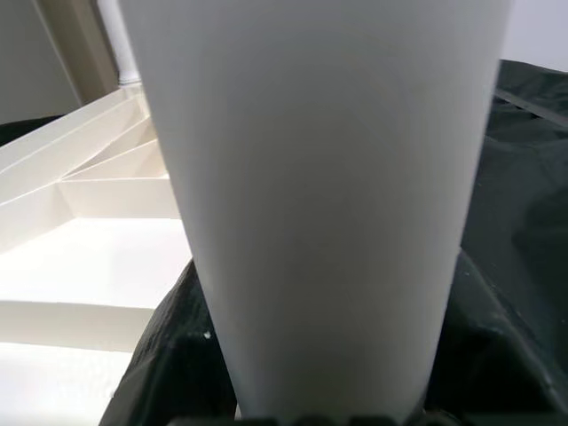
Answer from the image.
Query: Need depth of pixel (x=244, y=74) from the camera.
(a) 6.6 centimeters (b) 4.2 centimeters
Result: b
Query: Please give distance of pixel (x=391, y=57) from pixel (x=266, y=133). I need it in cm.
Result: 1.7 centimeters
Query: Camera distance of pixel (x=266, y=133)?
(a) 4.5 centimeters (b) 2.4 centimeters (c) 16.1 centimeters (d) 8.5 centimeters
Result: a
Query: How far off is pixel (x=421, y=19) from whoever took this picture?
(a) 2.0 centimeters (b) 3.9 centimeters
Result: b
Query: Pixel (x=157, y=325) — depth?
(a) 6.1 centimeters (b) 9.3 centimeters
Result: a
Query: Which of pixel (x=216, y=353) and pixel (x=376, y=39) is the camera farther from?
(a) pixel (x=376, y=39) (b) pixel (x=216, y=353)
Result: b
Query: What's the depth to pixel (x=391, y=57)?
(a) 0.9 centimeters (b) 1.9 centimeters (c) 4.1 centimeters
Result: c
